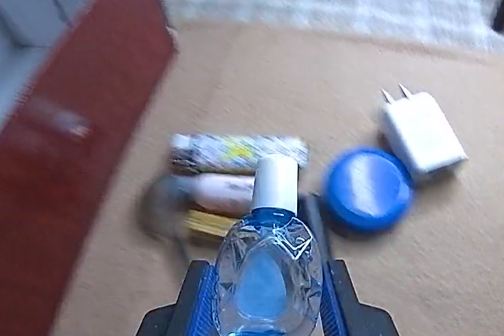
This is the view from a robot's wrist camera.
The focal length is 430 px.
(1) What is wider in real life, the blue round lid or the white cap seen at (277, 173)?
Solution: The blue round lid.
(2) For the blue round lid to end up horizontally centred in the image, which way sideways does it need to move?
Solution: Left.
(3) In comparison to the white plug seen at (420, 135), how is the white cap seen at (277, 173) placed relative to the camera: farther or closer?
Solution: Closer.
